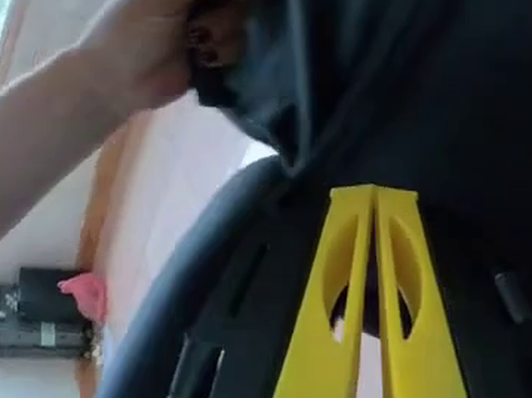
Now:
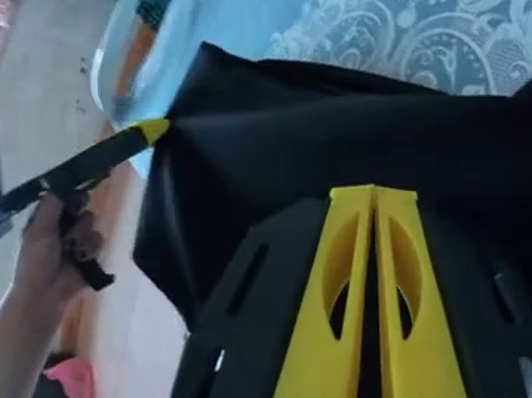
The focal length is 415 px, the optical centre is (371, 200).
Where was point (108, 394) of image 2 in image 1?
[120, 310]
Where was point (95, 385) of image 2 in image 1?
[108, 301]
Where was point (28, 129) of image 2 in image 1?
[61, 39]
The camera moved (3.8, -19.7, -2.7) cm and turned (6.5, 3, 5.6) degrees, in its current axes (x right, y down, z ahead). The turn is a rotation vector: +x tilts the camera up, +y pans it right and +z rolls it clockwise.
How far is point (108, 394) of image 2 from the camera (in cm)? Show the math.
Match in image 1: (120, 310)
Lens distortion: too large to triangulate
Depth ~ 312.4 cm
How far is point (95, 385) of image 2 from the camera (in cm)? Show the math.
Match in image 1: (108, 301)
Lens distortion: too large to triangulate
Depth ~ 342.1 cm
